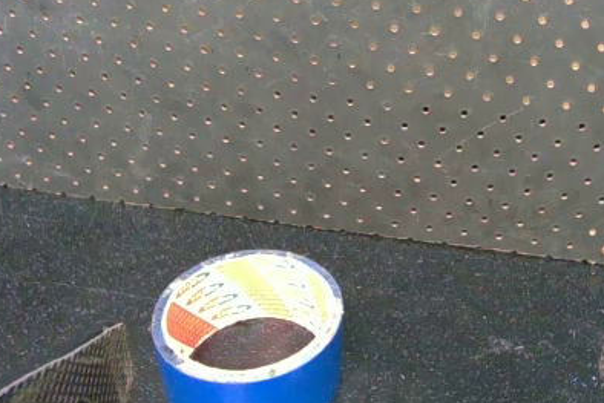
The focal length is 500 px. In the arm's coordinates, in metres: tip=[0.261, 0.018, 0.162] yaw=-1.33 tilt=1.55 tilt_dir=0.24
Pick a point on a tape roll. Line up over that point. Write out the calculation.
Tape roll: at (250, 310)
Where the gripper would land: below the image
Gap right in the image ≈ -0.063 m
Gap up in the image ≈ 0.148 m
Image right, in the arm's axes = (cos(yaw), sin(yaw)) = (cos(-1.33), sin(-1.33)) = (0.238, -0.971)
Image up, in the arm's axes = (-sin(yaw), cos(yaw)) = (0.971, 0.238)
Move = gap right · image right + gap up · image up = -0.063 · (0.238, -0.971) + 0.148 · (0.971, 0.238) = (0.129, 0.096) m
New position = tip + move = (0.261, 0.018) + (0.129, 0.096) = (0.390, 0.114) m
Distance to move = √(0.129² + 0.096²) = 0.161 m
Lined up before the move (within 0.02 m)? 0.161 ≥ 0.02, so no
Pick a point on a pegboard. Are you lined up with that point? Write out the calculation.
Pegboard: at (546, 78)
Where the gripper would land: below the image
Gap right in the image ≈ 0.109 m
Gap up in the image ≈ 0.235 m
Image right, in the arm's axes = (cos(yaw), sin(yaw)) = (cos(-1.33), sin(-1.33)) = (0.238, -0.971)
Image up, in the arm's axes = (-sin(yaw), cos(yaw)) = (0.971, 0.238)
Move = gap right · image right + gap up · image up = 0.109 · (0.238, -0.971) + 0.235 · (0.971, 0.238) = (0.254, -0.050) m
New position = tip + move = (0.261, 0.018) + (0.254, -0.050) = (0.515, -0.032) m
Distance to move = √(0.254² + (-0.050)²) = 0.259 m
Lined up (within 0.02 m)? 0.259 ≥ 0.02, so no
